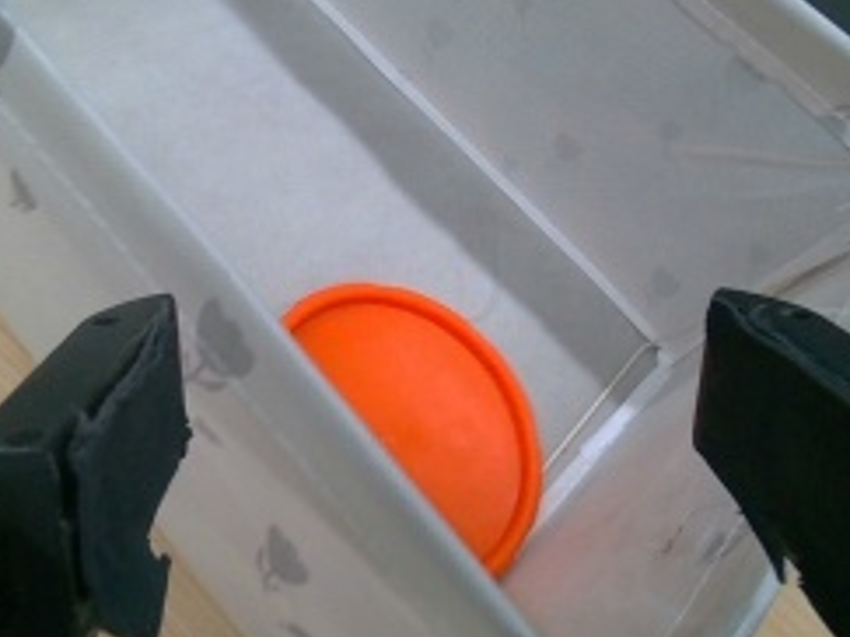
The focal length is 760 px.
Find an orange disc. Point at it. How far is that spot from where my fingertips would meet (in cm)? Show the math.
Where the fingertips would meet: pixel (440, 327), depth ≈ 11.2 cm
Orange disc: pixel (421, 418), depth ≈ 36.1 cm
Ahead = object depth - fingertip depth = 36.1 - 11.2 = 24.9 cm
Right of the fingertips ≈ 1.1 cm
Down from the fingertips ≈ 5.8 cm
Straight-line distance = √(ahead² + right² + down²) = √(24.9² + 1.1² + 5.8²) = 25.6 cm
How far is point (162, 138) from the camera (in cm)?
40.8
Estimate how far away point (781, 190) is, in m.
0.349
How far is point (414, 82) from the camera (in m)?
0.473
